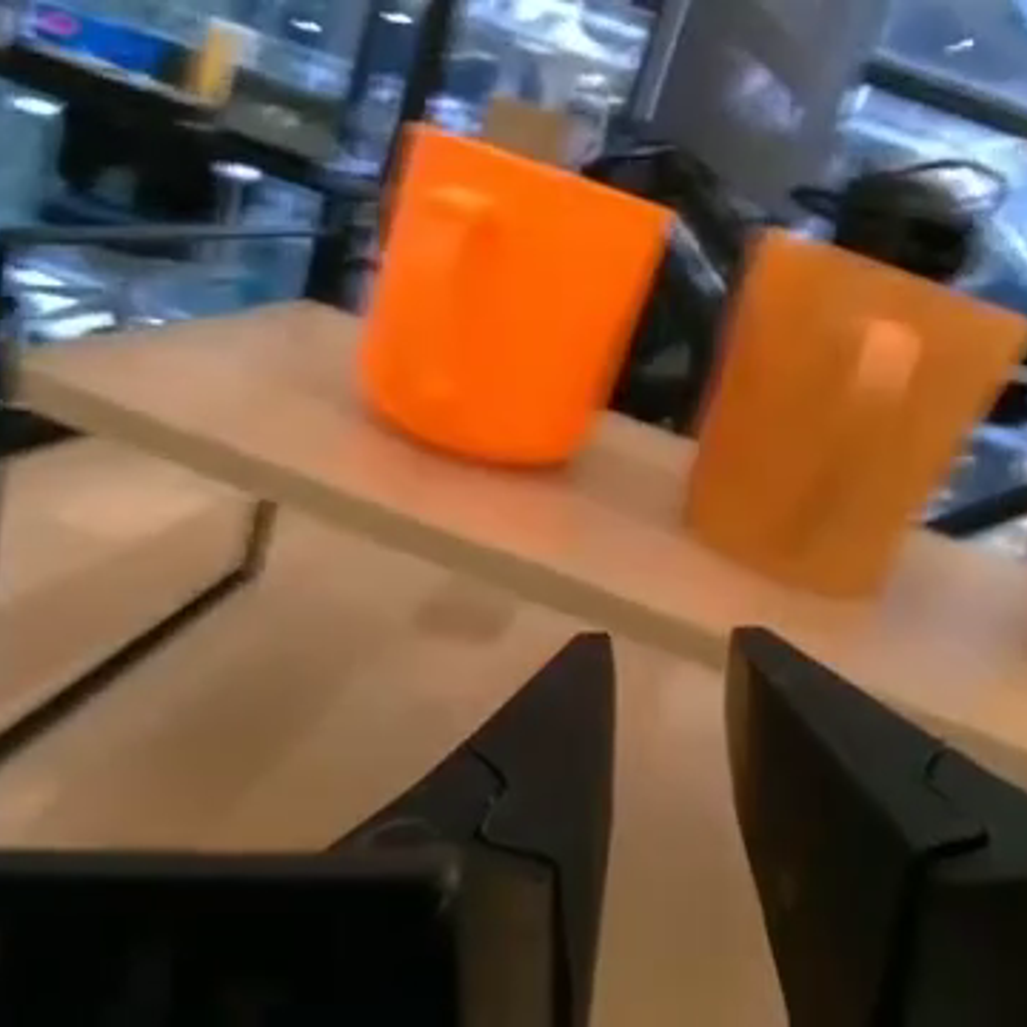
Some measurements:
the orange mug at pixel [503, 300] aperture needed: 8.0 cm
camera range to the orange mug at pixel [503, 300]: 26.0 cm
